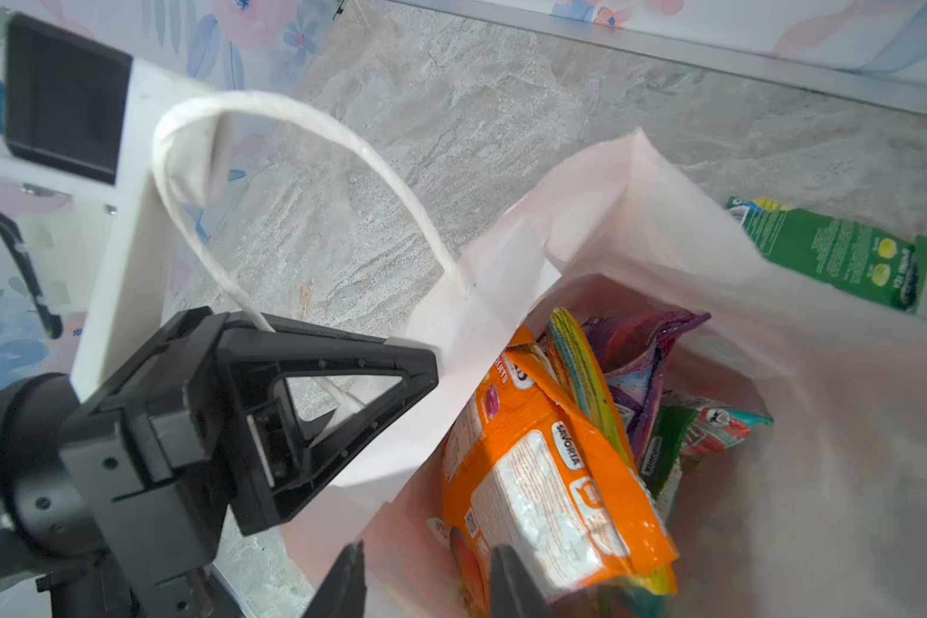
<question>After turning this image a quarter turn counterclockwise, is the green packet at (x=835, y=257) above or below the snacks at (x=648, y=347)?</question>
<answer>above</answer>
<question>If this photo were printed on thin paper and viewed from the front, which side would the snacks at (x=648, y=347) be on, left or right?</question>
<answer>right</answer>
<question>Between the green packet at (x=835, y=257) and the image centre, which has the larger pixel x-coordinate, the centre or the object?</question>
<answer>the object</answer>
